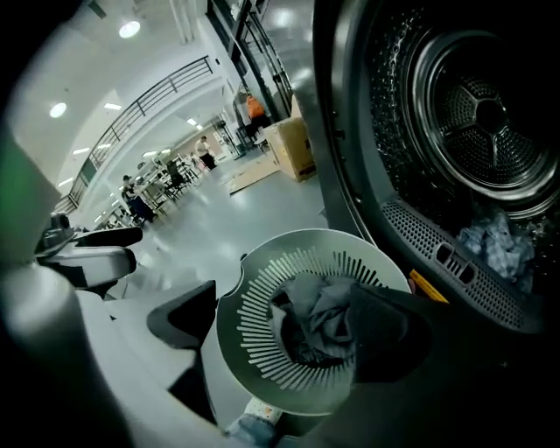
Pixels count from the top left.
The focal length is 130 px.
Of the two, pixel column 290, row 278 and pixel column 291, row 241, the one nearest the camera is pixel column 291, row 241.
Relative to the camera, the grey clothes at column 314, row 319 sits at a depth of 27.9 cm.
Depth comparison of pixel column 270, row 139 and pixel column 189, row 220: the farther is pixel column 189, row 220.
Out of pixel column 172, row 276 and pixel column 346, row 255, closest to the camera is pixel column 346, row 255.
